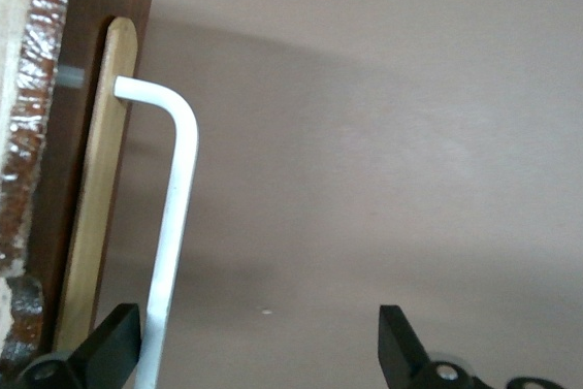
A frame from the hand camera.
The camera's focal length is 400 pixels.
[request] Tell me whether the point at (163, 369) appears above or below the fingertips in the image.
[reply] Below
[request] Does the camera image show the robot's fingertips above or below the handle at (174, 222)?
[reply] Below
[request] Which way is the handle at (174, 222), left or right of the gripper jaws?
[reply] Left
